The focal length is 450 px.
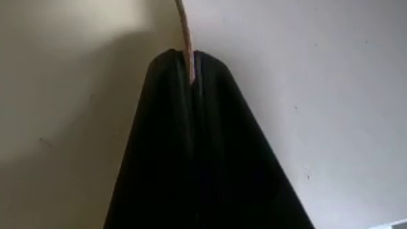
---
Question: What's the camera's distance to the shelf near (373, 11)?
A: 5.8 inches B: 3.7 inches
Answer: A: 5.8 inches

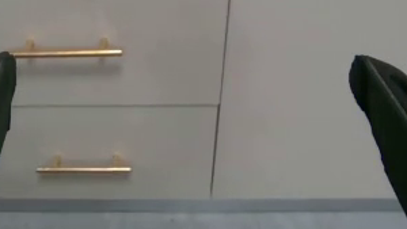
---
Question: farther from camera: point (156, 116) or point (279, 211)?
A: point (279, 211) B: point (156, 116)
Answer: A: point (279, 211)

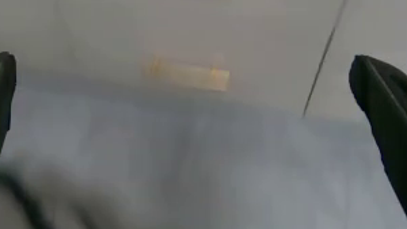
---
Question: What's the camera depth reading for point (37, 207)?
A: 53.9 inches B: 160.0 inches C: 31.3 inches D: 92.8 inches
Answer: C: 31.3 inches

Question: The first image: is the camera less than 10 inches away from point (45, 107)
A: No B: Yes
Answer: B: Yes

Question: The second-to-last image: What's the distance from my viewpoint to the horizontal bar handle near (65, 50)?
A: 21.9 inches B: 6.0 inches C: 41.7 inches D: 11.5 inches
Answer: A: 21.9 inches

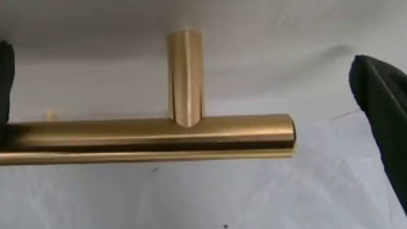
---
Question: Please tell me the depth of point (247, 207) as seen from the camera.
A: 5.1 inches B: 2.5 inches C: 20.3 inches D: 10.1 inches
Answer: C: 20.3 inches

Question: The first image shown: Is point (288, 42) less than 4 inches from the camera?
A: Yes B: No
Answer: B: No

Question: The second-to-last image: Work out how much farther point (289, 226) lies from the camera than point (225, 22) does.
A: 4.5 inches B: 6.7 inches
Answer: B: 6.7 inches

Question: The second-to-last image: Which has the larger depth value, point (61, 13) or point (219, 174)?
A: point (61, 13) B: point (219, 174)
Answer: B: point (219, 174)

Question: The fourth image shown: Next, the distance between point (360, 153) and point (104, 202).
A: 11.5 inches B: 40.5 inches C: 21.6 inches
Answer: A: 11.5 inches

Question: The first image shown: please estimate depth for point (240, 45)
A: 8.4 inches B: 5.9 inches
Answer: B: 5.9 inches

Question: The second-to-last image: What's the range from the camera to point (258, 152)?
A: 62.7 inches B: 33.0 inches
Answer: B: 33.0 inches

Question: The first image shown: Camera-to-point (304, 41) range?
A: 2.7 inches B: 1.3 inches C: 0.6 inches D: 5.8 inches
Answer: D: 5.8 inches

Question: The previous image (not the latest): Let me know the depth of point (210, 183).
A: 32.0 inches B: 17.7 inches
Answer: A: 32.0 inches

